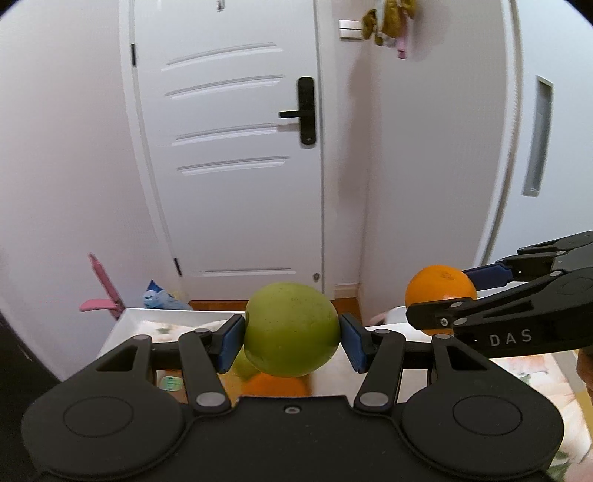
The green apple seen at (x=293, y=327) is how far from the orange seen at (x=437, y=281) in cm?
11.1cm
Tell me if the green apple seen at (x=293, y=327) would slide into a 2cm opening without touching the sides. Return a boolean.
false
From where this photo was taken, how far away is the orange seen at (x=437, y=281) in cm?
17.1cm
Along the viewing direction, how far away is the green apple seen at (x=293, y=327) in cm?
12.2cm
